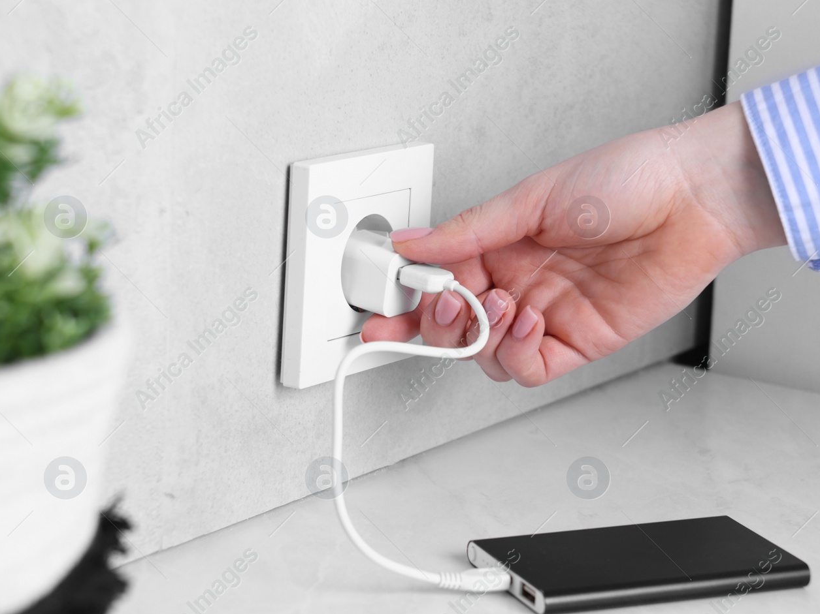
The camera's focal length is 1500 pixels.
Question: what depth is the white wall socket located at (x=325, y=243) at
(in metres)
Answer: 0.58

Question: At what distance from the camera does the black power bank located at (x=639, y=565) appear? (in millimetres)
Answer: 562

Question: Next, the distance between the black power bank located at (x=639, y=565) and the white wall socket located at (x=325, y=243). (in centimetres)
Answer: 17

